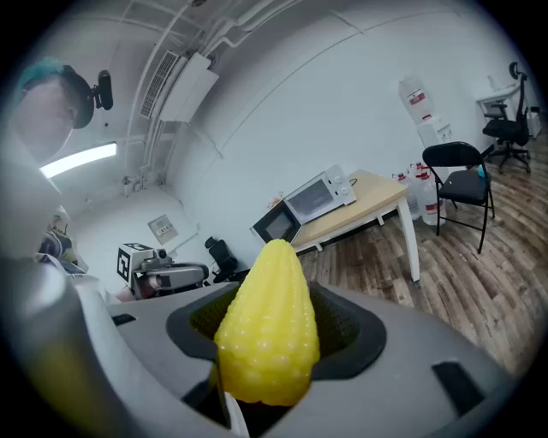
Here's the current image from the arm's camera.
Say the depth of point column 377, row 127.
100.6 centimetres.

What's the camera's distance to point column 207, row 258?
268.6 centimetres.

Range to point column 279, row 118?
133.5 centimetres.

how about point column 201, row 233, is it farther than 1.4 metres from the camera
Yes.

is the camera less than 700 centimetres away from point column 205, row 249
Yes.

